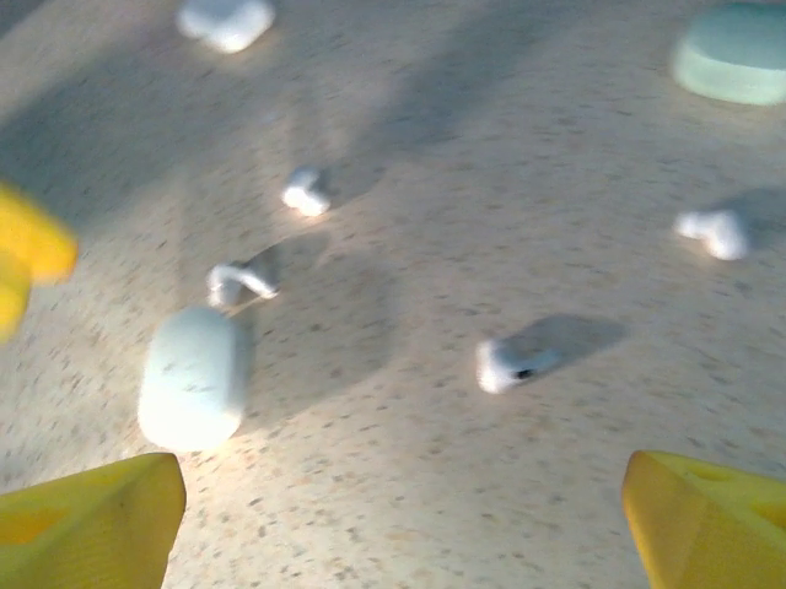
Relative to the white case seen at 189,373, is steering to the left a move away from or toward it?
toward
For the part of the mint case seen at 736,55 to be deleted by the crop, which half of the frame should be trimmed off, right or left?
right
